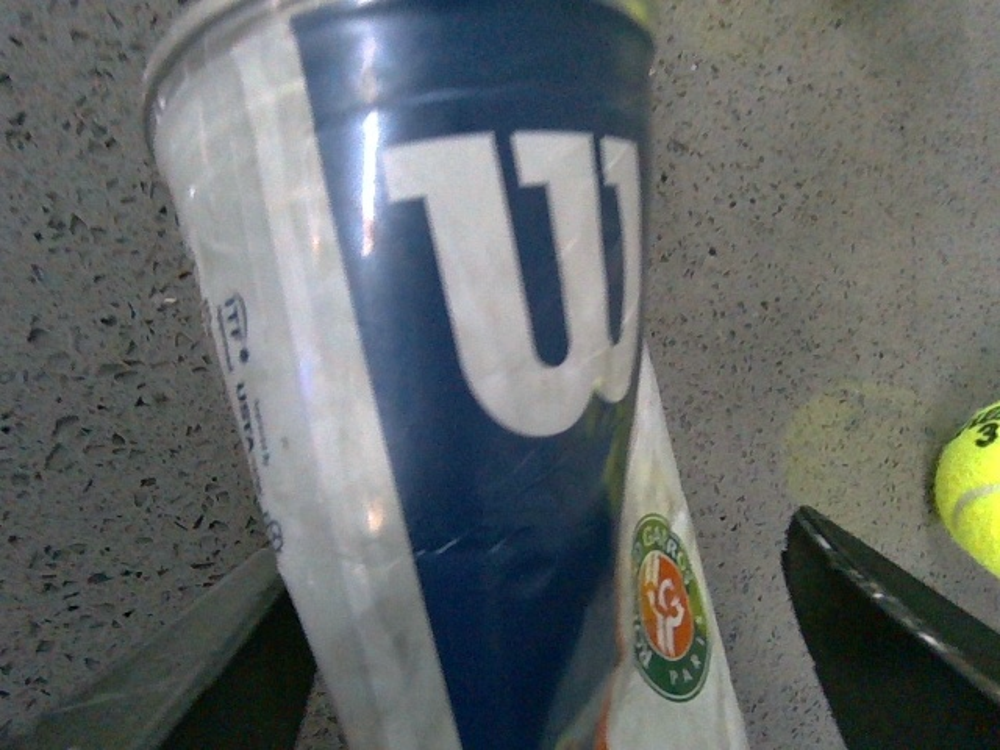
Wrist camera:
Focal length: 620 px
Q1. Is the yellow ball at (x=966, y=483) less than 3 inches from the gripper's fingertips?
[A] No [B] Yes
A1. A

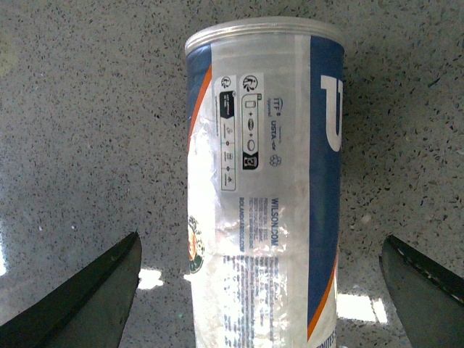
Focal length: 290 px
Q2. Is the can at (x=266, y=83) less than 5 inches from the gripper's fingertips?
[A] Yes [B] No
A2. A

